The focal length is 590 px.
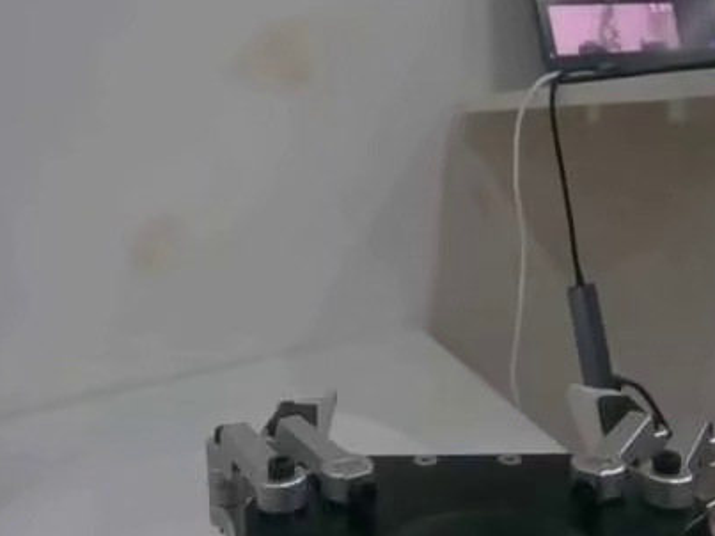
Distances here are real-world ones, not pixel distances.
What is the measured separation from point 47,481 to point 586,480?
468mm

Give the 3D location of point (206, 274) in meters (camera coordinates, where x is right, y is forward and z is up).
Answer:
(-0.157, 0.642, -0.007)

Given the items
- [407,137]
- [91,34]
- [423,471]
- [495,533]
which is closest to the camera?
[495,533]

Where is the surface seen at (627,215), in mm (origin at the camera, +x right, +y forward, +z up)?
(366, 757, 71)

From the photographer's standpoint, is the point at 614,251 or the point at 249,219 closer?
the point at 249,219

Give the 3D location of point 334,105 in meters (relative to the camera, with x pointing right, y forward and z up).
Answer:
(-0.024, 0.643, 0.176)

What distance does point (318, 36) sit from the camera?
0.626m

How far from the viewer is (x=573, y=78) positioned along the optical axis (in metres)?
0.494

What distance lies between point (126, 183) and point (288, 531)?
53.3cm

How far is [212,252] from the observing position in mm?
640

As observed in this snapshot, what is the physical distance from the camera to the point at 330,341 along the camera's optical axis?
2.266 ft

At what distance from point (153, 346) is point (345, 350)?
7.92 inches

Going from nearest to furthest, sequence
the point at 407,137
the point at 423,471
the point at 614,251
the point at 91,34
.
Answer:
the point at 423,471 → the point at 91,34 → the point at 407,137 → the point at 614,251

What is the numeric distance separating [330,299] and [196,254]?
0.506 feet

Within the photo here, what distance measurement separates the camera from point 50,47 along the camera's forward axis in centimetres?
56.7

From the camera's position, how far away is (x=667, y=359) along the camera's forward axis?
0.827 m

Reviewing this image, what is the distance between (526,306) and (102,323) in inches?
19.61

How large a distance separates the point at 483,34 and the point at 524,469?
0.619 meters

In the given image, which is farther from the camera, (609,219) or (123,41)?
(609,219)

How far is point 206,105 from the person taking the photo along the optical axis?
611 mm

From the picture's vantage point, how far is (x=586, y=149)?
0.720 meters

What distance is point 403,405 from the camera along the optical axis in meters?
0.525
